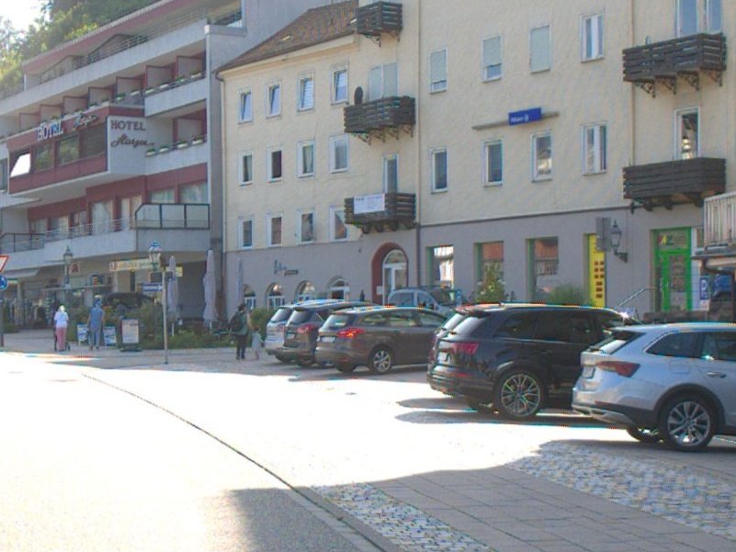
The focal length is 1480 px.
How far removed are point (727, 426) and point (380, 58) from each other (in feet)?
148

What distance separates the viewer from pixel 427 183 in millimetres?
58847

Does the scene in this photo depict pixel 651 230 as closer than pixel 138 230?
Yes

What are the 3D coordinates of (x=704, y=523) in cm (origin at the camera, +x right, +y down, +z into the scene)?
(251, 177, 1134)

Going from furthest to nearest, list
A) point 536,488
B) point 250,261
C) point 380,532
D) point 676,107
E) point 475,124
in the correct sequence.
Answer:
point 250,261 > point 475,124 > point 676,107 > point 536,488 > point 380,532

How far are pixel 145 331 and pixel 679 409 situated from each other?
3840cm

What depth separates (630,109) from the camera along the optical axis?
1995 inches

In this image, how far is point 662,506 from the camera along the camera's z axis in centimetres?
1228

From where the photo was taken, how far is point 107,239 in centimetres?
7264

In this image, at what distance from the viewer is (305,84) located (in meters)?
66.2

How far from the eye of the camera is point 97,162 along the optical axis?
258 feet

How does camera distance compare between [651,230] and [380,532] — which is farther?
[651,230]

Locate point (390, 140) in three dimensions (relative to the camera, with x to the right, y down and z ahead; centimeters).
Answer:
(87, -525, 6075)

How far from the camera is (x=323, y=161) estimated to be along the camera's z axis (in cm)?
6450

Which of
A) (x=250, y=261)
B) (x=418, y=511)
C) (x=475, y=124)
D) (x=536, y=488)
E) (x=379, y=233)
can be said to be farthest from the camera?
(x=250, y=261)

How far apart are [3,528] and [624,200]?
41.8 meters

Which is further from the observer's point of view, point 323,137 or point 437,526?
point 323,137

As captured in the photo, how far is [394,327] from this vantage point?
34.4 m

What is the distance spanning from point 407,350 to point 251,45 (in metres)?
42.0

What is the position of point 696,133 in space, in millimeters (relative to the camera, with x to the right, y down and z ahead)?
(10415, -4315, 48489)

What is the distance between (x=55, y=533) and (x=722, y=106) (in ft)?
131

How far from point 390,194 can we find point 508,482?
1780 inches

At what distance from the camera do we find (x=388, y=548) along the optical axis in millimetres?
10200
